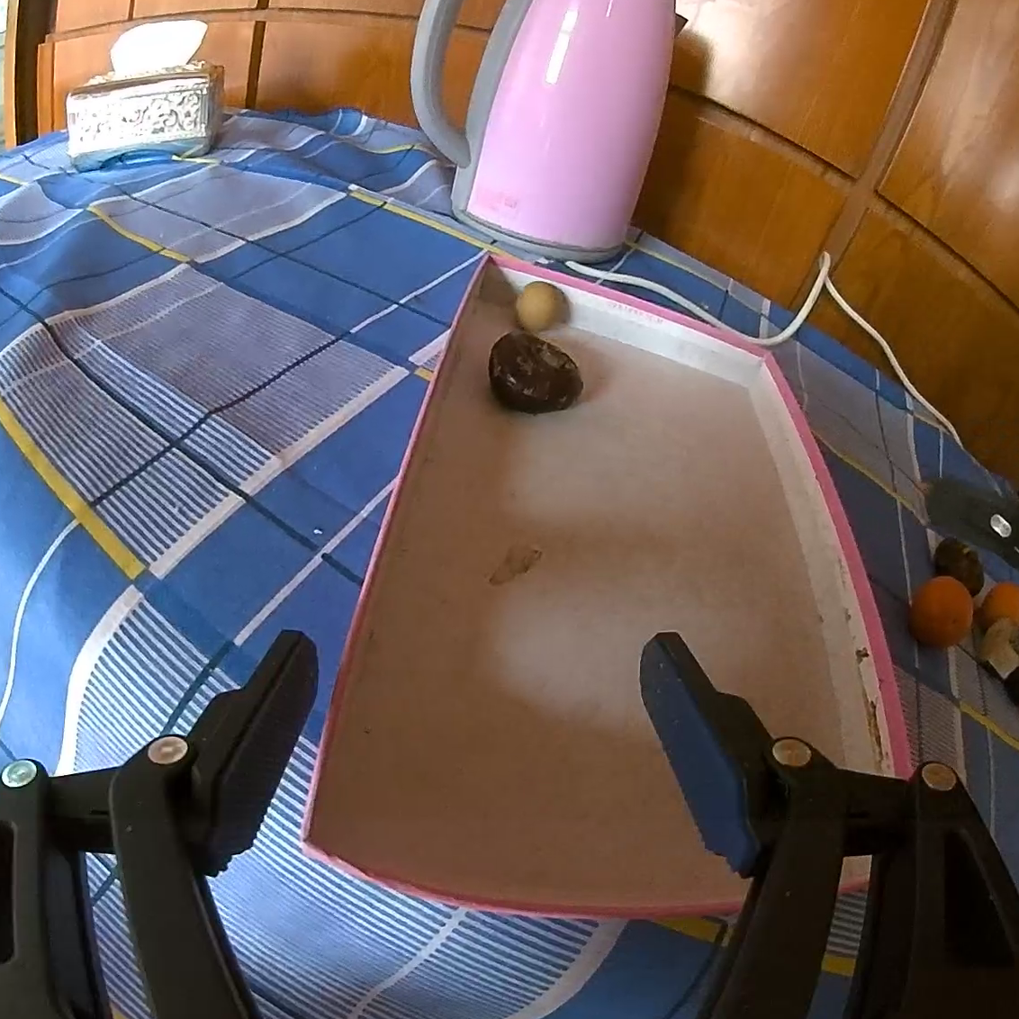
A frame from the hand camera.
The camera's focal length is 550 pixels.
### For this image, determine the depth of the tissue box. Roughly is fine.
about 16 inches

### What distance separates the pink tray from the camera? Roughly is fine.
about 5 inches

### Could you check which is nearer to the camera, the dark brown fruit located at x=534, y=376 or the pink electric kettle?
the dark brown fruit

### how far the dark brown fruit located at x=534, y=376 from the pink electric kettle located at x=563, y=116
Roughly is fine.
about 8 inches

